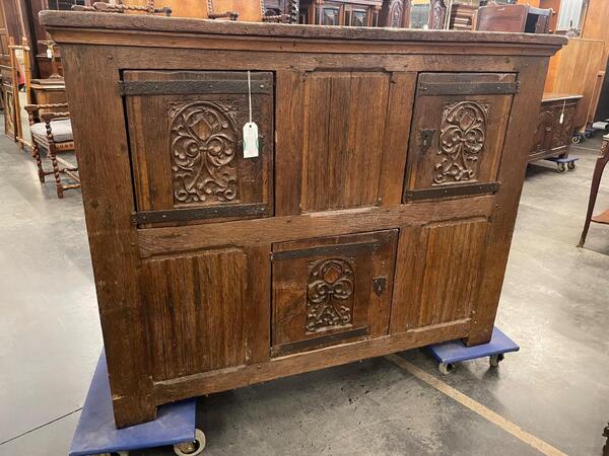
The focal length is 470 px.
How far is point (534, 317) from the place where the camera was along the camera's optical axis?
2506 millimetres

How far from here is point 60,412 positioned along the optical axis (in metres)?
1.78

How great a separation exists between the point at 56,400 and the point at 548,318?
2.35 meters

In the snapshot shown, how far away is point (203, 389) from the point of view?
1630 mm

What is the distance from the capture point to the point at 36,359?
6.79ft

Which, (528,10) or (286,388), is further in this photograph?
(528,10)

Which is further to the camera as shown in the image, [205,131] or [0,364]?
[0,364]

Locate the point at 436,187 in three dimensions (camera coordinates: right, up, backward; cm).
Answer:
(48, 15, -172)

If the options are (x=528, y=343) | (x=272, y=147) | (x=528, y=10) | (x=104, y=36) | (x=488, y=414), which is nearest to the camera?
(x=104, y=36)

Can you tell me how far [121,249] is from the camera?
138 centimetres

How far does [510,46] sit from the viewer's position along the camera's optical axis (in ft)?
5.26

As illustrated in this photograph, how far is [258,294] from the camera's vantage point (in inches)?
63.1

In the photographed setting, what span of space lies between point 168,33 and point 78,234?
254cm

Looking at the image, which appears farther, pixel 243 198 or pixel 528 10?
pixel 528 10

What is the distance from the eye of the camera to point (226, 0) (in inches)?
83.8

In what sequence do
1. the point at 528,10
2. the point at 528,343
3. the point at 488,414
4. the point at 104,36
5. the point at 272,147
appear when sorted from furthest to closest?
1. the point at 528,10
2. the point at 528,343
3. the point at 488,414
4. the point at 272,147
5. the point at 104,36

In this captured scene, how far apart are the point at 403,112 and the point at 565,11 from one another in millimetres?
8289

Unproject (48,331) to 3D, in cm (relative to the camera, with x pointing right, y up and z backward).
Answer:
(-122, -50, -226)

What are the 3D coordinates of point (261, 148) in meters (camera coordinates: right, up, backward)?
(-0.13, 0.24, -1.44)

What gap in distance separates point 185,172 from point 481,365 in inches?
61.3

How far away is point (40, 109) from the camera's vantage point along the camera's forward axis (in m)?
4.37

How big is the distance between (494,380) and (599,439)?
0.41 m

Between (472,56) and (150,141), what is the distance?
107 cm
